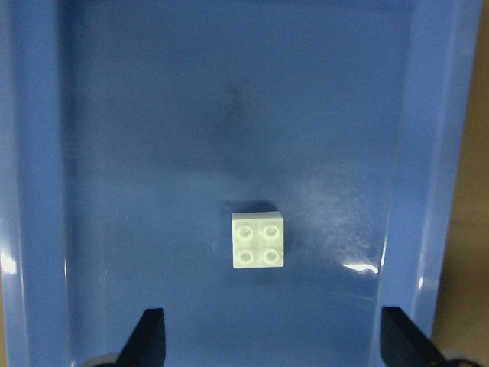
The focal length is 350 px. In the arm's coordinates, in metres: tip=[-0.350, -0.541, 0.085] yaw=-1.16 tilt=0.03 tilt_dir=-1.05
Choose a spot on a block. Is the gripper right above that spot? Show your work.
Block: pixel (257, 231)
Going straight down, the gripper lands at: (263, 261)
Gap right in the image: about -0.004 m
Gap up in the image: about 0.020 m
Image right, in the arm's axes = (cos(yaw), sin(yaw)) = (cos(-1.16), sin(-1.16)) = (0.399, -0.917)
Image up, in the arm's axes = (-sin(yaw), cos(yaw)) = (0.917, 0.399)
Move = gap right * image right + gap up * image up = -0.004 * (0.399, -0.917) + 0.020 * (0.917, 0.399) = (0.017, 0.012) m
New position = tip + move = (-0.350, -0.541) + (0.017, 0.012) = (-0.333, -0.529) m
Length of the move = sqrt(0.017^2 + 0.012^2) = 0.021 m
Lined up (within 0.02 m)? 0.021 >= 0.02, so no
